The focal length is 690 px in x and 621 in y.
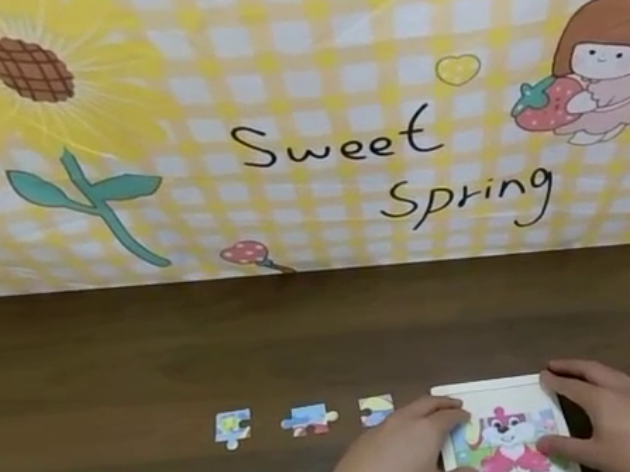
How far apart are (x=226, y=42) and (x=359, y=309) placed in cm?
34.1

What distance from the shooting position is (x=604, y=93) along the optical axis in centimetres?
52.6

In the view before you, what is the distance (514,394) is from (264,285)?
301 mm

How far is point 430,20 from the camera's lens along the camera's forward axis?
465 millimetres

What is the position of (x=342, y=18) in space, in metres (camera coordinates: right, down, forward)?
(0.019, -0.154, 0.457)

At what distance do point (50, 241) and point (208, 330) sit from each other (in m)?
0.170

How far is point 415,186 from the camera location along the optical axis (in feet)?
1.966

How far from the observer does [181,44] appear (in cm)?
47.4

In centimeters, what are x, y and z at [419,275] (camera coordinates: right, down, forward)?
(11.4, 4.7, 74.3)

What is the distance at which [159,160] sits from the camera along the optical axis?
573 millimetres

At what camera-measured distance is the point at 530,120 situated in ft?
1.784

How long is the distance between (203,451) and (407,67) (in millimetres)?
386

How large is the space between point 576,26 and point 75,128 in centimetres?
37.8

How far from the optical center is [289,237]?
671mm

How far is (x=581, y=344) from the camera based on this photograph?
2.019ft

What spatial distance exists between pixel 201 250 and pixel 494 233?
290mm

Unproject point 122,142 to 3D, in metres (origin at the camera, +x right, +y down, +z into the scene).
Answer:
(-0.145, -0.078, 0.560)

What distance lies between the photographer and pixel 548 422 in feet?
1.831
